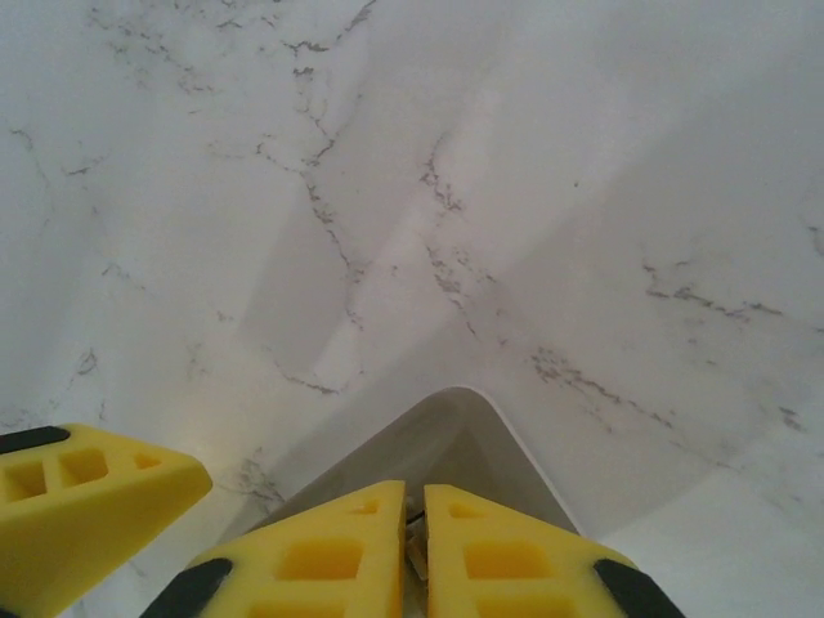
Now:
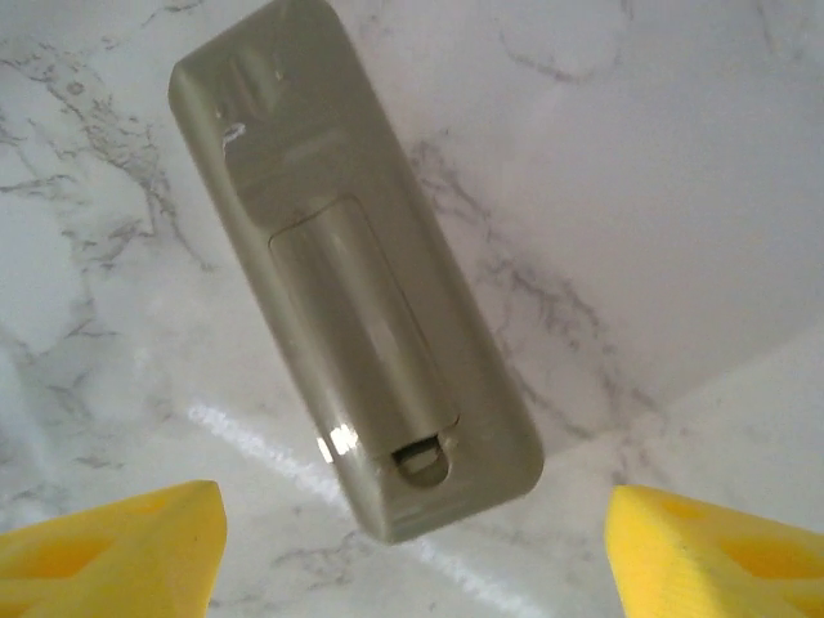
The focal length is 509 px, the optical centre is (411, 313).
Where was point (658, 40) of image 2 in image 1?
[387, 346]
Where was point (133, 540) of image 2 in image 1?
on the gripper
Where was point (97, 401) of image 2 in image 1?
out of view
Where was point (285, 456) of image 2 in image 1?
out of view
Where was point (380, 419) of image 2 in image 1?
out of view
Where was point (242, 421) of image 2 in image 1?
out of view
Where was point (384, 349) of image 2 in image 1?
out of view
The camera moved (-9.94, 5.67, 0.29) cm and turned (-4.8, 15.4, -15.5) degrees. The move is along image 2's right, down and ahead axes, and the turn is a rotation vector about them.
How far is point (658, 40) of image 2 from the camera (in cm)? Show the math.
Same point in image 1: (387, 346)
Lens distortion: small
With the camera's turn undone = (387, 346) rotated by (4.8, -15.4, 15.5) degrees = (244, 277)
Disparity in x = 244 - 658 = -414 px
Pixels from centre = 244 - 411 = -167 px
Depth = (focal length × move right - pixels from centre × move ahead) / disparity = (509 × (-9.94) - (-167) × 0.29) / (-414) = (-5059.46 - (-48.43)) / (-414) = -5011.03 / (-414) = 12.1 cm
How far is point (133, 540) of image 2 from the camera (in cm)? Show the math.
Same point in image 1: it moves with the camera, so can't triangulate
Estimated depth ≈ 6.8 cm
